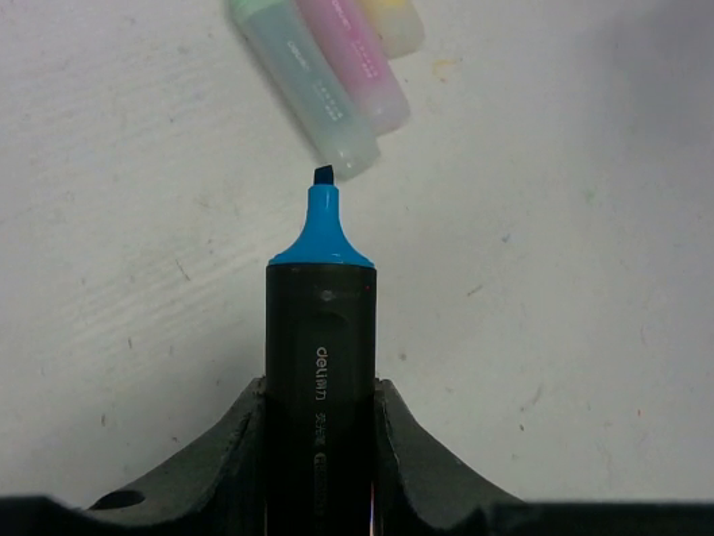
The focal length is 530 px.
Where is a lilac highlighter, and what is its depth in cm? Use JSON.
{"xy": [343, 33], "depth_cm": 21.8}
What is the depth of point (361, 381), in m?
0.13
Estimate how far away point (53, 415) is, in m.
0.17
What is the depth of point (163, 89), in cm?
19.9
